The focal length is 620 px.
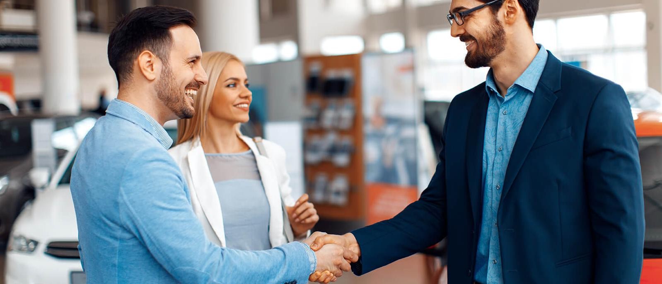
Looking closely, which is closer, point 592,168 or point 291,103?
point 592,168

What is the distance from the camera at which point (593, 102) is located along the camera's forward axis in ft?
5.53

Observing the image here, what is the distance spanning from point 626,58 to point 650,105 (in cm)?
165

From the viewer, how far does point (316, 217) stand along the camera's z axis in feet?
8.64

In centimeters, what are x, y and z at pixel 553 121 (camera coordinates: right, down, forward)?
(63, -6, 175)

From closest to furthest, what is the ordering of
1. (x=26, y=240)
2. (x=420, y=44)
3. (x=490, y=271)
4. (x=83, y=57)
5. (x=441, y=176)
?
(x=490, y=271) < (x=441, y=176) < (x=26, y=240) < (x=420, y=44) < (x=83, y=57)

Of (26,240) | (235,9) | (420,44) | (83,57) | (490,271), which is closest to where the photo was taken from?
(490,271)

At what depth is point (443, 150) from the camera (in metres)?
2.12

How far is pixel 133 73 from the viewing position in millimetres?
1654

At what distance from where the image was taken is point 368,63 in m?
6.85

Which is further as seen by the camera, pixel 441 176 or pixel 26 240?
pixel 26 240

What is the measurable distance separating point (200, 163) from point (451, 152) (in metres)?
1.02

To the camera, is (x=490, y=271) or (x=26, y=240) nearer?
(x=490, y=271)

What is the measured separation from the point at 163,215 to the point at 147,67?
1.37ft

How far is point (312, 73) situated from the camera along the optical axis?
297 inches

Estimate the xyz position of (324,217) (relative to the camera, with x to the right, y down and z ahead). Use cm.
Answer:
(-8, 94, 769)

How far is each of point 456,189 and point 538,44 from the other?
531 millimetres

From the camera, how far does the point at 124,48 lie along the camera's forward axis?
165cm

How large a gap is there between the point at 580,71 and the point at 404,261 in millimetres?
2108

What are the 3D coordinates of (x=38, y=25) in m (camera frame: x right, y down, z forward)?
(-7.11, -2.85, 15.10)

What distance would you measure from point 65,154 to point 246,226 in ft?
17.6

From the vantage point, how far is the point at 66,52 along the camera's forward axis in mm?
15078

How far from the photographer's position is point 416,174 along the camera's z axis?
636cm
